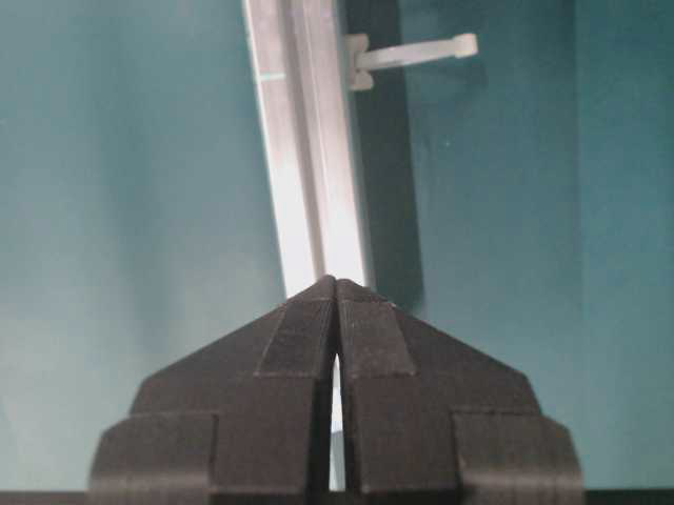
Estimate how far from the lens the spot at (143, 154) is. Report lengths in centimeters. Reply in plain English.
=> Relative to the camera, the spot at (143, 154) sits at a depth of 29.1 centimeters.
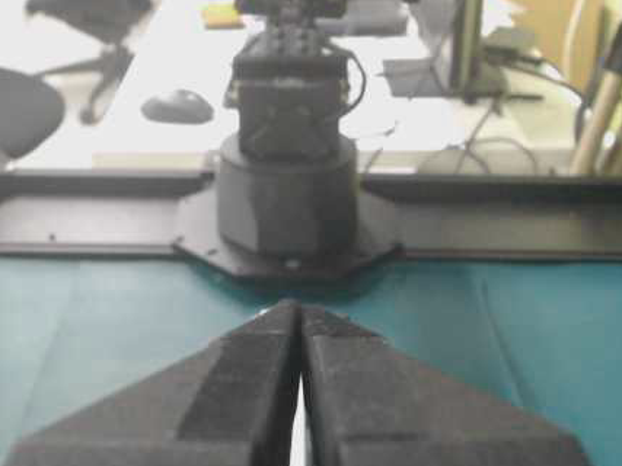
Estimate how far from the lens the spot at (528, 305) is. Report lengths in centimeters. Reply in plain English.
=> Relative to the camera, the spot at (528, 305) sits at a depth of 74.8 centimeters.
